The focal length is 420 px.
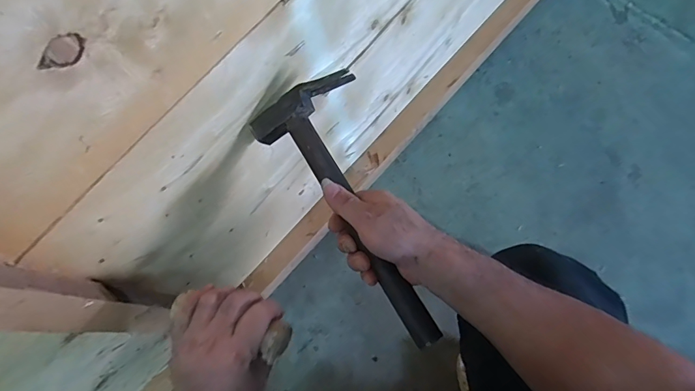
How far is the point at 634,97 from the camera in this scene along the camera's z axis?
2.695 feet

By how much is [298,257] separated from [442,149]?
1.110ft

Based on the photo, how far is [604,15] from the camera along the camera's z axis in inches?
33.57

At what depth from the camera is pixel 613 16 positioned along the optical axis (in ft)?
2.805

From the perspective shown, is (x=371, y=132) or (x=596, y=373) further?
(x=371, y=132)

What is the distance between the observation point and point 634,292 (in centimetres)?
76.8

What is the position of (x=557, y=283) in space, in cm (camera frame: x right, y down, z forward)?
(21.4, 8.9, 43.0)

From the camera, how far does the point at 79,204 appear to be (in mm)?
368

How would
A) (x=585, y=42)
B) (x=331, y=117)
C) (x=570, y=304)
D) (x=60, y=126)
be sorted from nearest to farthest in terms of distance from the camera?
(x=60, y=126) → (x=570, y=304) → (x=331, y=117) → (x=585, y=42)

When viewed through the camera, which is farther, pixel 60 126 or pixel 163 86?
pixel 163 86

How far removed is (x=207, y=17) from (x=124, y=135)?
0.122 metres

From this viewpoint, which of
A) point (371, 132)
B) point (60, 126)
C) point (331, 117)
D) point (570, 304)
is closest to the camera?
point (60, 126)

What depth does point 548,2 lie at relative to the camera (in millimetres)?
844

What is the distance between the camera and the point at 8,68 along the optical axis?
0.875 feet

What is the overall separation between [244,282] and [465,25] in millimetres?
592

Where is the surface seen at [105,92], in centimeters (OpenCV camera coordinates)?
(-18.6, -7.9, 32.4)

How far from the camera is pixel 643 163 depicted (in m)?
0.801

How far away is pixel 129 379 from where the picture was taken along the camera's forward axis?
2.021 ft

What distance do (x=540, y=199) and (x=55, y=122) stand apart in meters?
0.751

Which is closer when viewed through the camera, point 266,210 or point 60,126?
point 60,126

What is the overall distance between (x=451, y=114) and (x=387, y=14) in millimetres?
319

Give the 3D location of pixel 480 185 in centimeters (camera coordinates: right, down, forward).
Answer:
(25.1, -1.9, 79.4)
